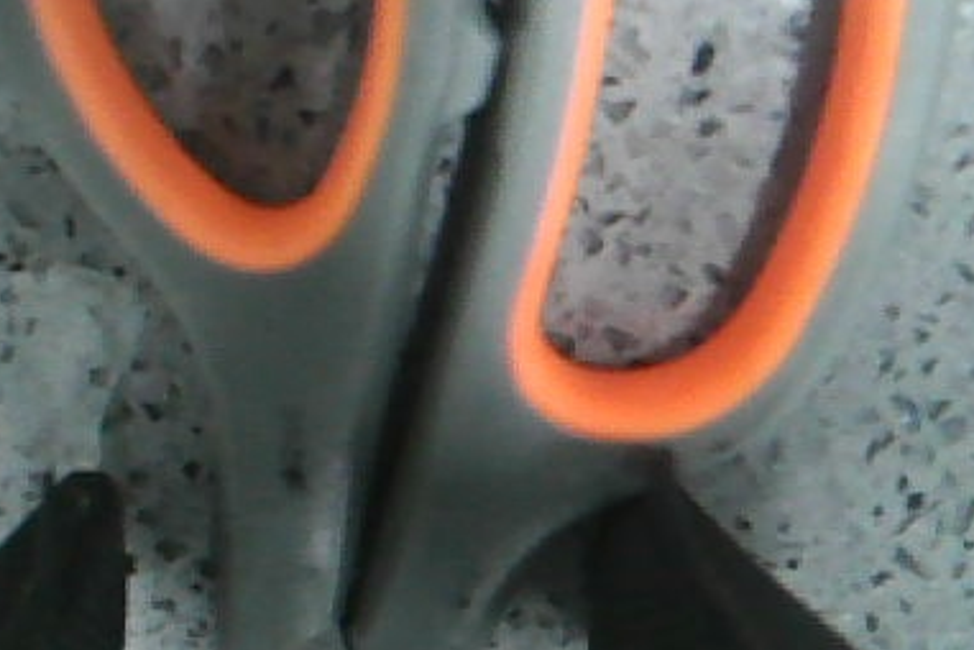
Operator: What's the distance between the gripper's fingertips and the scissors located at [410, 438]?
Robot: 13 millimeters
